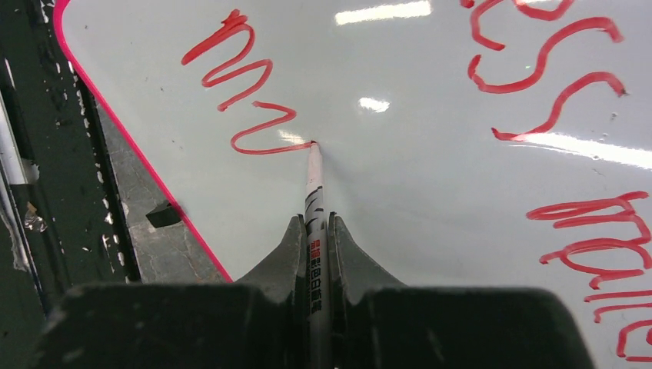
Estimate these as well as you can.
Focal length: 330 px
Q: For this image, determine the depth of the point at (291, 79). (in centimeters)
A: 17.1cm
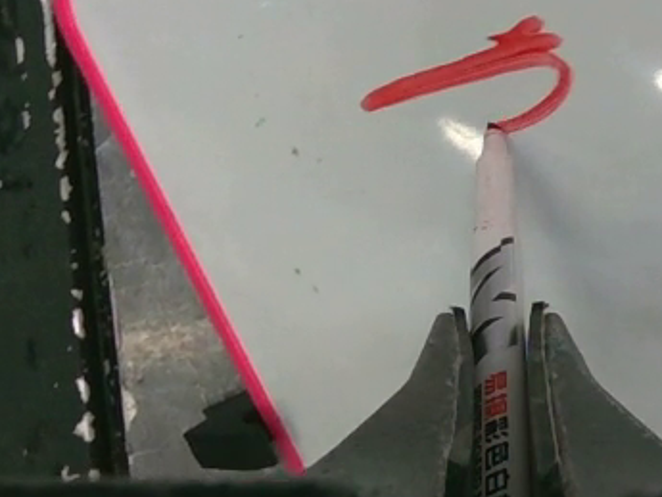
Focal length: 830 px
Q: For this image, determine the depth of the point at (267, 426). (in centimeters)
A: 25.5cm
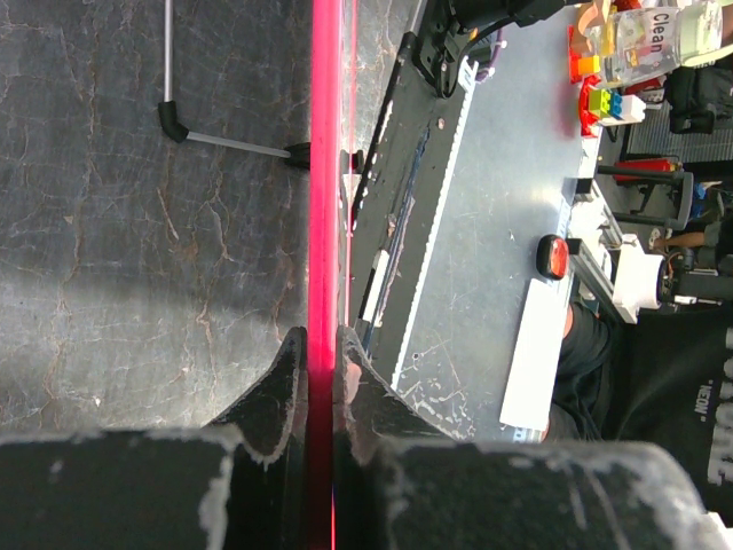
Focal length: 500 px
Q: For this image, determine the depth of the point at (419, 29). (in centimeters)
A: 49.0cm
